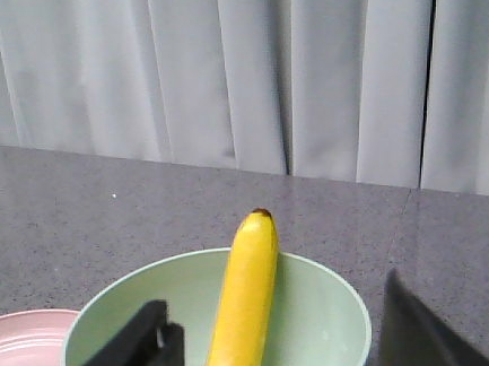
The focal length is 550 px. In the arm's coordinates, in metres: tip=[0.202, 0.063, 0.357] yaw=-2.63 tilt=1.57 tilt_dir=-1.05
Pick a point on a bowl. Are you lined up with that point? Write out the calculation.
Bowl: at (320, 327)
Where the gripper would land, going straight down: below the picture
Offset right in the picture ≈ 0.021 m
Offset up in the picture ≈ 0.262 m
Picture right, in the arm's axes = (cos(yaw), sin(yaw)) = (cos(-2.63), sin(-2.63)) = (-0.872, -0.490)
Picture up, in the arm's axes = (-sin(yaw), cos(yaw)) = (0.490, -0.872)
Move = offset right × picture right + offset up × picture up = 0.021 × (-0.872, -0.490) + 0.262 × (0.490, -0.872) = (0.110, -0.239) m
Goal = tip + move = (0.202, 0.063) + (0.110, -0.239) = (0.312, -0.176) m
Length of the move = √(0.110² + (-0.239)²) = 0.263 m
Lined up (within 0.02 m)? 0.263 ≥ 0.02, so no
